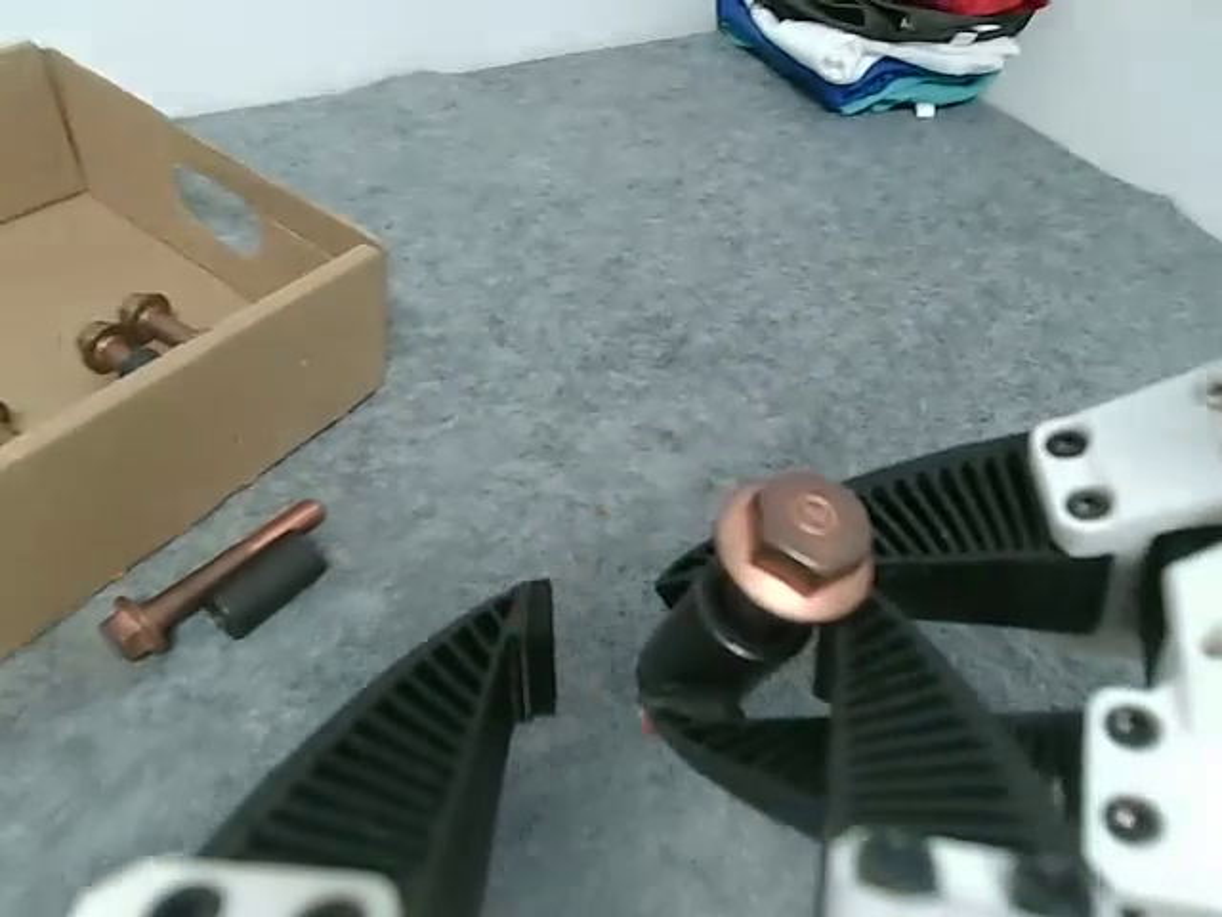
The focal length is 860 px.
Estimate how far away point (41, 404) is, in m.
0.311
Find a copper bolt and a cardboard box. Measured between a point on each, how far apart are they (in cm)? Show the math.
Copper bolt: at (791, 539), depth ~ 10.7 cm
Cardboard box: at (117, 463), depth ~ 24.7 cm
Difference in the image plane ~ 16.3 cm
Depth difference = 24.7 - 10.7 = 14.0 cm
Total distance = sqrt(difference in the image plane**2 + depth difference**2) = sqrt(16.3**2 + 14.0**2) = 21.5 cm
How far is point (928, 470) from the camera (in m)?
0.140
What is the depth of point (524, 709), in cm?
11.7
